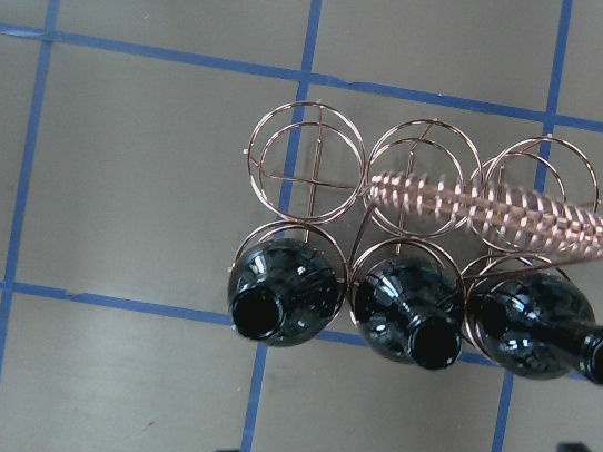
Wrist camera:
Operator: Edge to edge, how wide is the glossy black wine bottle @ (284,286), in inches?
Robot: To fit around the glossy black wine bottle @ (284,286), the fingers should spread 2.7 inches.
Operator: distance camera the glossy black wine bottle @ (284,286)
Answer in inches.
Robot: From the lens, the glossy black wine bottle @ (284,286) is about 9.8 inches away.
